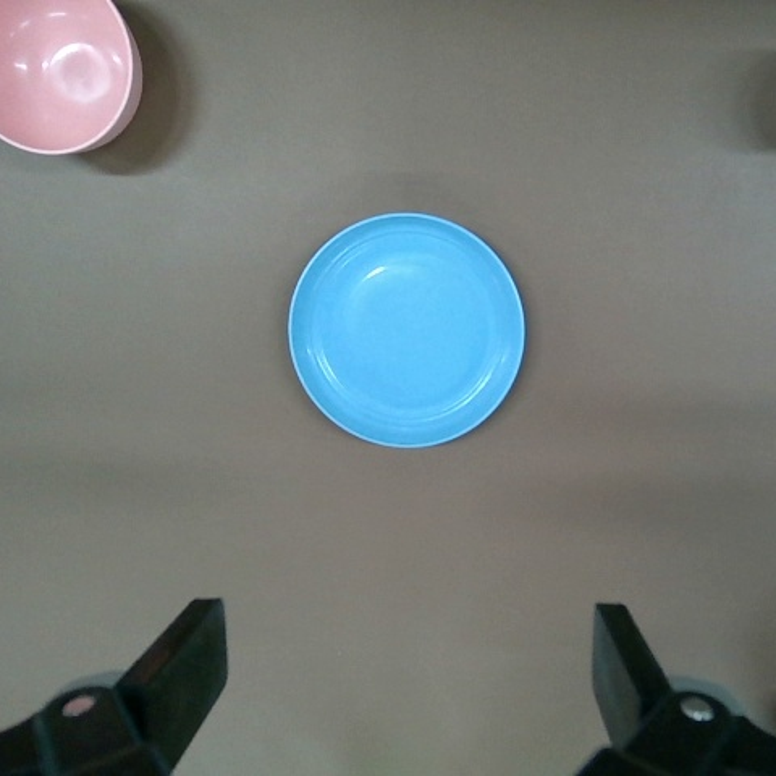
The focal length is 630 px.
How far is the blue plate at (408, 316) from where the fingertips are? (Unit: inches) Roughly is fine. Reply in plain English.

The gap from the gripper tips to the blue plate is around 16 inches.

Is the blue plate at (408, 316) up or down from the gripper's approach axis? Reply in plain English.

In the tool frame, pointing straight at the blue plate at (408, 316) requires the gripper to move up.

